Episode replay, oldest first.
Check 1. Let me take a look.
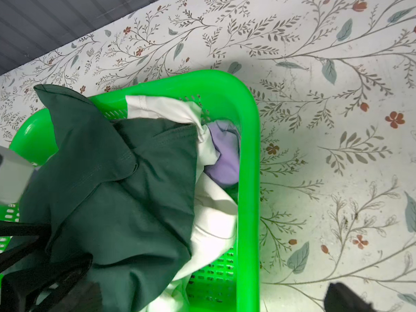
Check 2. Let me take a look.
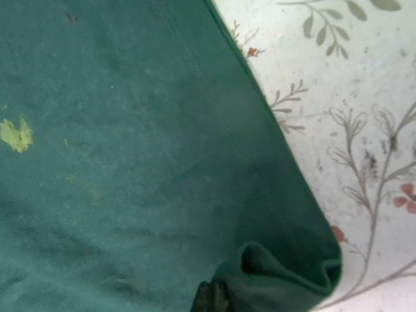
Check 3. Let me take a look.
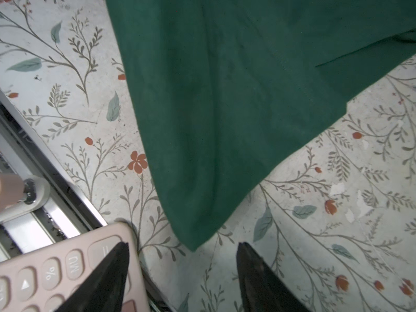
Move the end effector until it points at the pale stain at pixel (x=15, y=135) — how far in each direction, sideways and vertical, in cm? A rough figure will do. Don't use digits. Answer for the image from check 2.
left: twelve centimetres, up: four centimetres
